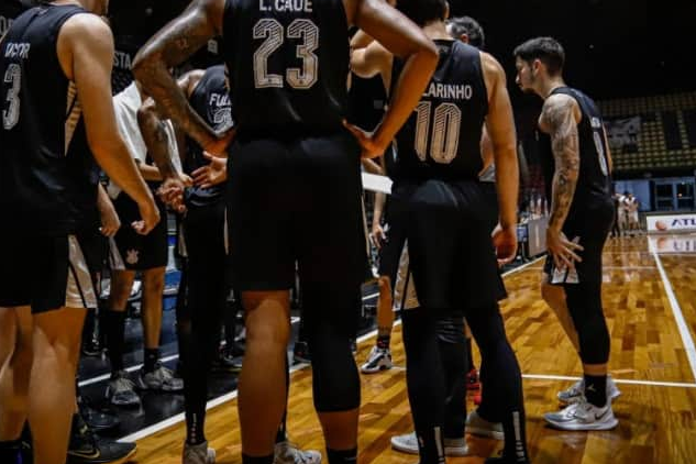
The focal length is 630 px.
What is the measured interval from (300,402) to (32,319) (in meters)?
1.76

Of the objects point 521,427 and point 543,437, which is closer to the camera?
point 521,427

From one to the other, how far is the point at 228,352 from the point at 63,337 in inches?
106

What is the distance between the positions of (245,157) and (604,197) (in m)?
2.06

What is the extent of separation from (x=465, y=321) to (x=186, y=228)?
1188 mm

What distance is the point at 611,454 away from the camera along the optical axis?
105 inches

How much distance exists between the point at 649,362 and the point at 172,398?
299 cm

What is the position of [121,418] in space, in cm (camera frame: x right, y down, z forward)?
(-113, 92, 314)

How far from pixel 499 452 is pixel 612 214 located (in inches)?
48.5

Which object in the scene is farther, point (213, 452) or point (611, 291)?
point (611, 291)

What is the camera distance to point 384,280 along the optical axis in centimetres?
395

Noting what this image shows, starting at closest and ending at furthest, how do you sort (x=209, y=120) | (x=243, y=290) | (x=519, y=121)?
(x=243, y=290) < (x=209, y=120) < (x=519, y=121)

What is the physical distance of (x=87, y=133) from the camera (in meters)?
1.82

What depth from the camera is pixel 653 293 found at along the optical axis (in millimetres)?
7789

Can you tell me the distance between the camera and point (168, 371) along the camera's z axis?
3841 mm

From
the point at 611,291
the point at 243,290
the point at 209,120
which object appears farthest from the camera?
the point at 611,291

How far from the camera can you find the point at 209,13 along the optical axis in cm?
175

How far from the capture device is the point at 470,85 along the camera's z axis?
7.39ft

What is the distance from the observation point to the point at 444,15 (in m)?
2.25

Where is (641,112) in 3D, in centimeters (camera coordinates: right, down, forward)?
(1263, -522, 2818)

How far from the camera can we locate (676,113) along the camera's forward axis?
27.7 meters

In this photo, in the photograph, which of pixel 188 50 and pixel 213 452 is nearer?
pixel 188 50

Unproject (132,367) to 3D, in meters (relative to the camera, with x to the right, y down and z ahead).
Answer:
(-1.43, 0.90, 4.19)
